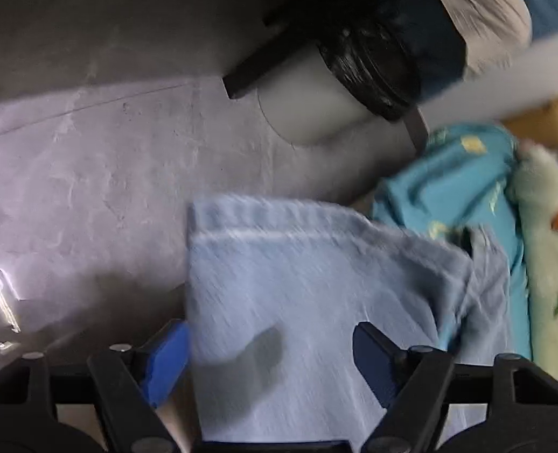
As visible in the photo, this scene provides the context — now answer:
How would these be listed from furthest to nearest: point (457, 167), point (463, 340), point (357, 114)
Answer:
point (357, 114), point (457, 167), point (463, 340)

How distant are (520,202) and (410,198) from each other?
0.279 meters

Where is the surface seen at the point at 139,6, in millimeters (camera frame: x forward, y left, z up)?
(646, 263, 420)

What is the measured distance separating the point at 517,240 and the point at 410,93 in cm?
34.4

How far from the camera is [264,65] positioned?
0.677 metres

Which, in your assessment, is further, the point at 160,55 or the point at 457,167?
the point at 160,55

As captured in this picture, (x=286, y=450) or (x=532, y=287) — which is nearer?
(x=286, y=450)

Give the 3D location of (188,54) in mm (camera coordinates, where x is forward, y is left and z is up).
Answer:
(705, 172, 331)

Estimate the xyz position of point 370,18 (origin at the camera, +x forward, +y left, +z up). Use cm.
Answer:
(71.6, -18.6, 42.1)

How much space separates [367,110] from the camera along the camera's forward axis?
0.706 metres

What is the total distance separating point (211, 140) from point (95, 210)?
0.845ft

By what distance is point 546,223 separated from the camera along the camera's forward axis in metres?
0.536

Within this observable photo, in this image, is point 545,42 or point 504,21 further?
point 545,42

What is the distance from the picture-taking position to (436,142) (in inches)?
31.37

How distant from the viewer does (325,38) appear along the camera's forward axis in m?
0.611

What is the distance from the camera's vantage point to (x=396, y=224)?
38.5 centimetres

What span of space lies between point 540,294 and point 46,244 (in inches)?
29.34

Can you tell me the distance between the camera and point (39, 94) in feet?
1.632

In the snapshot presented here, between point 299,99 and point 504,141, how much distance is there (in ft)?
1.428

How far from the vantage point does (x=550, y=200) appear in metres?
0.525

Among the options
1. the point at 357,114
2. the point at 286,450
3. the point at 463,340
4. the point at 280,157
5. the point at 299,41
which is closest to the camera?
the point at 286,450

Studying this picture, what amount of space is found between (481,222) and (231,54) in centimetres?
59.3

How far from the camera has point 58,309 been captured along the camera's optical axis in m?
0.463
